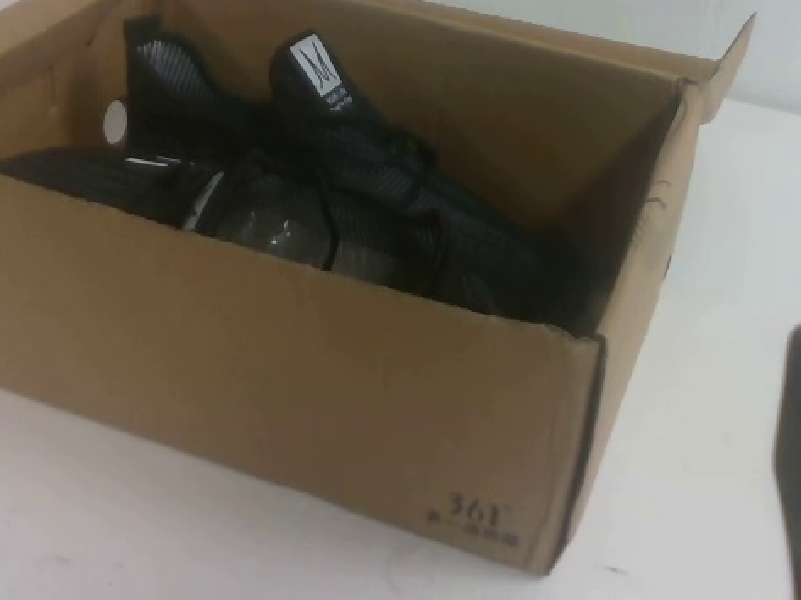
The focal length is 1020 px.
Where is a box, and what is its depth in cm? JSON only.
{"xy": [451, 422], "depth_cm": 36.0}
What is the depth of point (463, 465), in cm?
37.0
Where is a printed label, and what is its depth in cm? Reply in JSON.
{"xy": [312, 56], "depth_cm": 49.9}
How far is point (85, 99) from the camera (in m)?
0.544
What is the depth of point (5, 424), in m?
0.436
